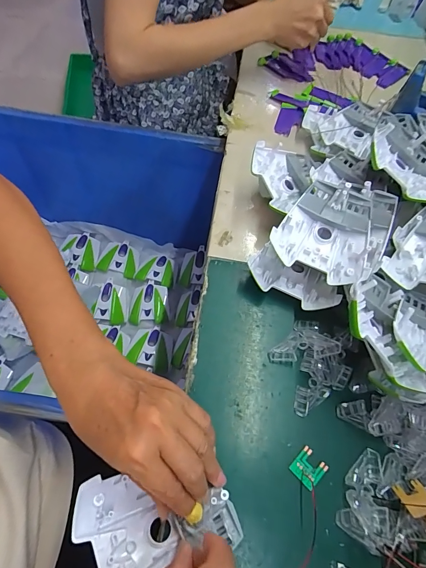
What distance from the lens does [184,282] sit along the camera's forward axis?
80.6 centimetres

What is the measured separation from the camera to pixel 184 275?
816 mm

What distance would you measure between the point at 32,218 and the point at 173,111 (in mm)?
476

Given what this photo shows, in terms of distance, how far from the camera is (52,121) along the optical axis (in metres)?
0.592

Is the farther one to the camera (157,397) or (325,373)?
(325,373)

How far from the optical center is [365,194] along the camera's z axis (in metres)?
0.371

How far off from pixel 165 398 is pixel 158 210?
1.833 ft

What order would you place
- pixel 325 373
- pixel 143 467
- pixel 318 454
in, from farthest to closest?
pixel 325 373 → pixel 318 454 → pixel 143 467

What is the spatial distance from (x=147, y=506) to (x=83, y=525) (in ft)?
0.152

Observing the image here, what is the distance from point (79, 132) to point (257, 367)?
525mm

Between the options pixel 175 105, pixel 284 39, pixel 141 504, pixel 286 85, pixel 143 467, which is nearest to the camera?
pixel 143 467

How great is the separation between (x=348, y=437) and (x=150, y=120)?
0.645m

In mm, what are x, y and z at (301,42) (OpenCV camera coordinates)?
(139, -379, 526)

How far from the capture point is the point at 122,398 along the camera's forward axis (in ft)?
0.767

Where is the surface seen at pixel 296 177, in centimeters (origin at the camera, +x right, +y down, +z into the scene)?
(10.9, -14.0, 43.9)

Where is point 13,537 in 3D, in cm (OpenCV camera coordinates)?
(-18.5, 23.4, 31.0)

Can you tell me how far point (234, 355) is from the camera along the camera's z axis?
34.1 cm

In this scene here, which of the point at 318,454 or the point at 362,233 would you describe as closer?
the point at 318,454

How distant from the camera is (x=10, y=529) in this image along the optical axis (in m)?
0.313

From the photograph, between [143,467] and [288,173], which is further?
[288,173]

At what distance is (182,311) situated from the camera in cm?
76.7

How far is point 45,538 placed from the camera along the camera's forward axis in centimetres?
35.8

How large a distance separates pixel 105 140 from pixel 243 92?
0.846ft
